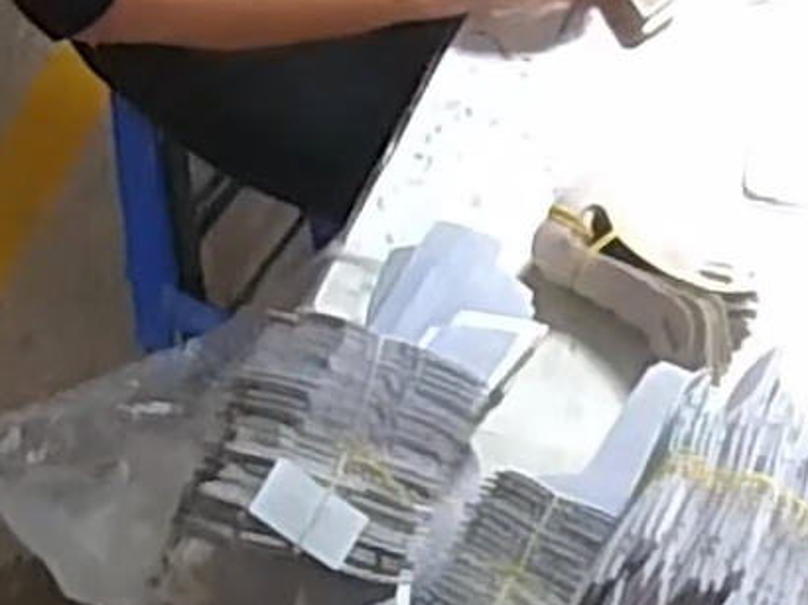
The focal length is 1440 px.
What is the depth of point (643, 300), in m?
0.718
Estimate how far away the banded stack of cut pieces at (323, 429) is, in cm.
55.0
